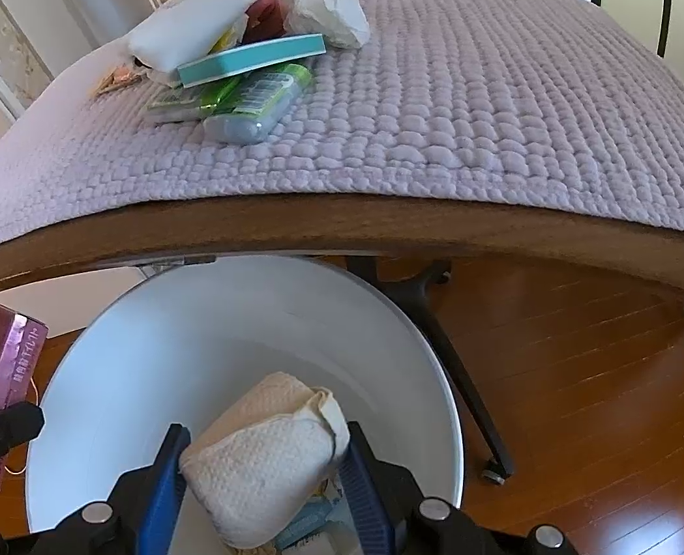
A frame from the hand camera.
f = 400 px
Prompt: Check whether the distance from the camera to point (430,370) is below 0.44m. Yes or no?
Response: yes

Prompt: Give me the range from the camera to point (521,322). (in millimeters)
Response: about 1124mm

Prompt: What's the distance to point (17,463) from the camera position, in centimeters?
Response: about 94.0cm

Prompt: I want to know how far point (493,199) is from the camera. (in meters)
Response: about 0.168m

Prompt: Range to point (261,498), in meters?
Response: about 0.094m

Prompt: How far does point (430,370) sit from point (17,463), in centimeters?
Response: about 146.1cm

